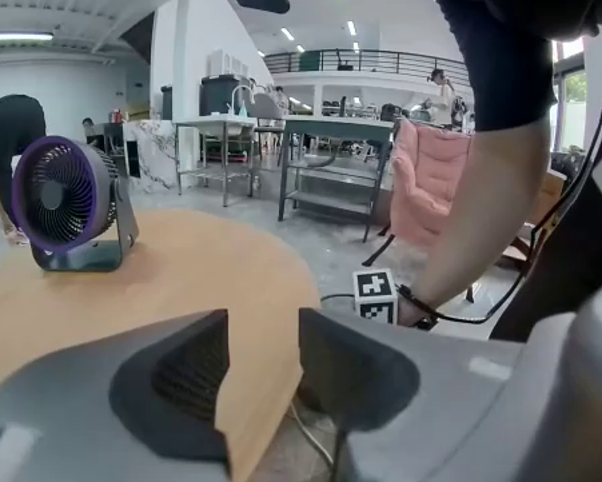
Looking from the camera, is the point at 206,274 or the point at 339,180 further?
the point at 339,180

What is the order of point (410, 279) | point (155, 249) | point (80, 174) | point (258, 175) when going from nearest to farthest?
point (80, 174)
point (155, 249)
point (410, 279)
point (258, 175)

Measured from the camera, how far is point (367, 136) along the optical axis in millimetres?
1150

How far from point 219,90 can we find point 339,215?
185.4 cm

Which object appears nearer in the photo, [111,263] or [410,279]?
[111,263]

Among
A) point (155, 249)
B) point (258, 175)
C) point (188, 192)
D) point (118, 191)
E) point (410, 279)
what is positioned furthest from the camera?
point (258, 175)

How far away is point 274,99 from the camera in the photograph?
177.1cm

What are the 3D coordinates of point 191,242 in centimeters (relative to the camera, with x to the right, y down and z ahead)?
(-17.0, 0.6, 28.6)

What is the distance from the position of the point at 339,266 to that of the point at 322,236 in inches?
11.23

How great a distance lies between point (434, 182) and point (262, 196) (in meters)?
1.327

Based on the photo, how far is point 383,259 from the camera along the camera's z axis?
3.969ft

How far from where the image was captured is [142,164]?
5.353ft

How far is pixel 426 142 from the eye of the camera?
1.175 m

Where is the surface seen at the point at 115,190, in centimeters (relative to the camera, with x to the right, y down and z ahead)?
(-23.6, -5.9, 18.5)

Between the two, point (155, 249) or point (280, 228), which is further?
point (280, 228)

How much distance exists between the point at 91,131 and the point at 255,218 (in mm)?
3630

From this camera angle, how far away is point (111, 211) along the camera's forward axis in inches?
7.63

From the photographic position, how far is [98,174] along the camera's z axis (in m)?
0.153

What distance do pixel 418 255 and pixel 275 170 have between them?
4.682 feet

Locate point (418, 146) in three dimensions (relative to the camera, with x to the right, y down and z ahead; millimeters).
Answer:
(802, -594, 1191)

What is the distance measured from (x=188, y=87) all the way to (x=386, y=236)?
2.443 metres

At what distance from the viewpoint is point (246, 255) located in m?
0.289

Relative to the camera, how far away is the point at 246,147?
2.112 m
